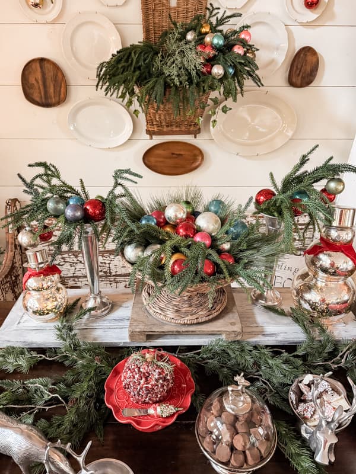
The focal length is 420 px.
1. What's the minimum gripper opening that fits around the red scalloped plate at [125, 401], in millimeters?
224 mm
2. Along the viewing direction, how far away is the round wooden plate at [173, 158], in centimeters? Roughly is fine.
186 cm
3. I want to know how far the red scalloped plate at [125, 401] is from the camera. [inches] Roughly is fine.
41 in
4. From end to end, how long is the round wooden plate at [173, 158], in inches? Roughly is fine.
11 in
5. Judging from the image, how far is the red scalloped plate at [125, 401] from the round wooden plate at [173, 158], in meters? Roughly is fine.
1.13 m
